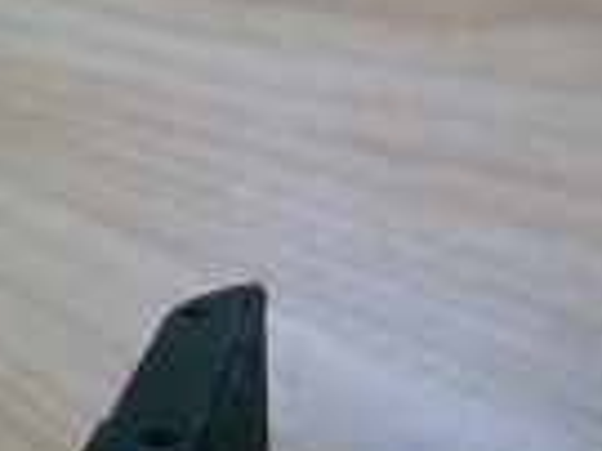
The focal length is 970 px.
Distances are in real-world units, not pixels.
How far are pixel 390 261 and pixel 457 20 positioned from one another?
52mm

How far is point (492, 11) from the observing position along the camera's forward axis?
0.559 ft

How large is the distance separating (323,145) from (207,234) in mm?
24

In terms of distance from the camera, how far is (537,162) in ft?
0.483

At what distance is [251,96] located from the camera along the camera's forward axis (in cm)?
16.6

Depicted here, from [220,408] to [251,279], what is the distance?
0.063 metres

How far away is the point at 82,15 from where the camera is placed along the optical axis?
0.610ft

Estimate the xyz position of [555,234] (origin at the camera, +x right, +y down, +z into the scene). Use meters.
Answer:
(0.037, 0.001, 0.138)

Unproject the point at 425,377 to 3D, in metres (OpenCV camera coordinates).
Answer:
(0.017, 0.020, 0.127)

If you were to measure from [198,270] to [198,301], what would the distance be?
0.142 ft

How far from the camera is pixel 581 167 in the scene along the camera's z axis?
14.6 cm

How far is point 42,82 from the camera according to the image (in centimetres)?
17.6

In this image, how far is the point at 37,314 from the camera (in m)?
0.144

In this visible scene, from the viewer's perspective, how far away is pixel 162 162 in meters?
0.159

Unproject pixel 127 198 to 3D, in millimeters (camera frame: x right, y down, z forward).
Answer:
(-27, -4, 156)

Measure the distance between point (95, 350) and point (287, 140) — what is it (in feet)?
0.149

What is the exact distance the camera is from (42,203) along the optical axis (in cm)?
15.8

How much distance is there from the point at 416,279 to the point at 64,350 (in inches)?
2.01
